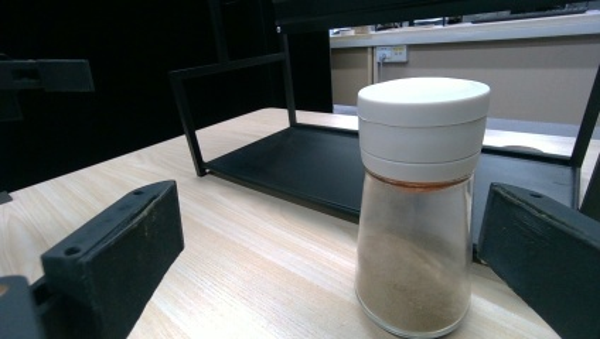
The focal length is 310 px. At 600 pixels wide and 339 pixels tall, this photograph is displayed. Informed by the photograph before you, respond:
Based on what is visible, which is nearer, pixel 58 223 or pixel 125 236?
pixel 125 236

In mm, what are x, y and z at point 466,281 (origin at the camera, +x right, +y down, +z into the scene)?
(88, 59, 161)

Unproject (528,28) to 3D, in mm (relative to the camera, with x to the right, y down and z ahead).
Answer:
(933, -579, 1240)

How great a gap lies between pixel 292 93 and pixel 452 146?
1.253 feet

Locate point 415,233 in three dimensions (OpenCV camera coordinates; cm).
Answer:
(5.4, 2.9, 14.1)

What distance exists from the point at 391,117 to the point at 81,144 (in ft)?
4.389

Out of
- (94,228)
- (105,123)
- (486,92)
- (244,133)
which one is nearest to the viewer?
(94,228)

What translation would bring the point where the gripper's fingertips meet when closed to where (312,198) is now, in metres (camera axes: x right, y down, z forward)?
(0.003, 0.018, 0.177)

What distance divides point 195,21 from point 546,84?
1564mm

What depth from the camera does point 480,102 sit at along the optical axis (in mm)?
117

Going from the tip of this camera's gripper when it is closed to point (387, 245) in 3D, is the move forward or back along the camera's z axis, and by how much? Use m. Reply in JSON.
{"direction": "forward", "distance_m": 0.037}

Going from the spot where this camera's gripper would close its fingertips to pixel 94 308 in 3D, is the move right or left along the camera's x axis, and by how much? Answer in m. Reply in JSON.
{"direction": "left", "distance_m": 0.047}

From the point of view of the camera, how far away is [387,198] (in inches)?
5.50

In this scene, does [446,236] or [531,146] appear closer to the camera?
[446,236]

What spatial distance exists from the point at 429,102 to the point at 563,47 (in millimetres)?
1545

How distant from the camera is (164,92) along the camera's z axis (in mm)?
1360

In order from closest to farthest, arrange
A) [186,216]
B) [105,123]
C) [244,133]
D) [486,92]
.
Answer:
[486,92], [186,216], [244,133], [105,123]

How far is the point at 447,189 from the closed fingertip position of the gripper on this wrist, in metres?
0.058

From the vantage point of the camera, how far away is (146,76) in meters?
1.292

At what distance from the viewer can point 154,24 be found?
50.85 inches

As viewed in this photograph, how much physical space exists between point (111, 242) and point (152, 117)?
56.49 inches

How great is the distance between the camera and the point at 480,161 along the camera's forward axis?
13.11 inches

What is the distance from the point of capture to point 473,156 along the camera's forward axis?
0.416 feet

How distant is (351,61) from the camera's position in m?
1.796

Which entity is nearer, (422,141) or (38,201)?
(422,141)

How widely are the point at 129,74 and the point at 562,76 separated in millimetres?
1753

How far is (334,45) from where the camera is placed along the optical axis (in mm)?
1796
